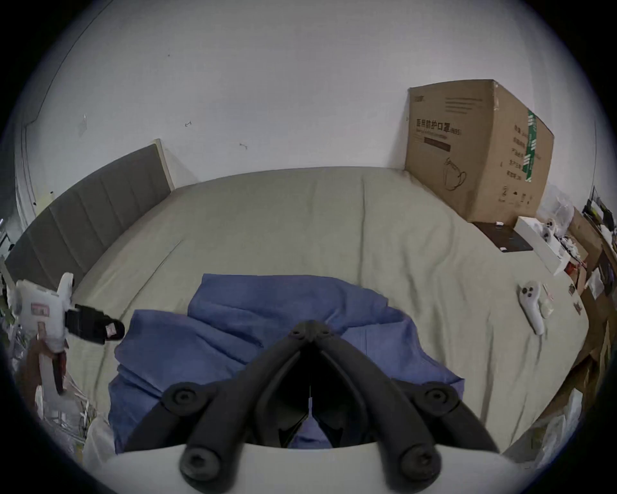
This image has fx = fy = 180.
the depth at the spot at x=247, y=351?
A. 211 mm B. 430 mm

A. 211 mm

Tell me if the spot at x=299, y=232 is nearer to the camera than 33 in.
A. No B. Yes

B. Yes

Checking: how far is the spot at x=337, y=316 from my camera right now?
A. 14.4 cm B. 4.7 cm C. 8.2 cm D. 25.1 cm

D. 25.1 cm

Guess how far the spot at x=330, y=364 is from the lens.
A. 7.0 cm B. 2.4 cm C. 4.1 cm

A. 7.0 cm

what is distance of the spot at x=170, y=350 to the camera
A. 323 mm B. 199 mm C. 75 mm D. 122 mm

B. 199 mm

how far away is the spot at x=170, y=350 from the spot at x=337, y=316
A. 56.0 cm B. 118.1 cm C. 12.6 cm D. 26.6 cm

D. 26.6 cm

